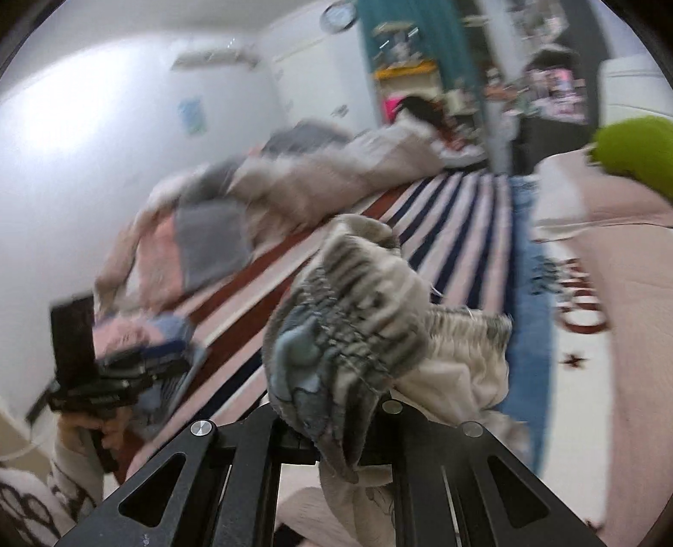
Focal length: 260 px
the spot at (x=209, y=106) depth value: 217.6 centimeters
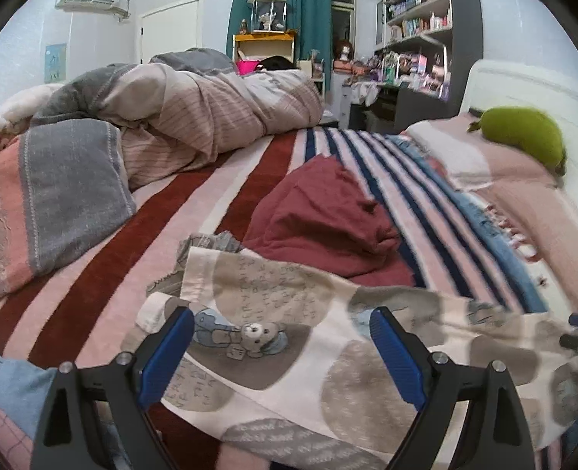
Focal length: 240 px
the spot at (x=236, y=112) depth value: 50.3 centimeters
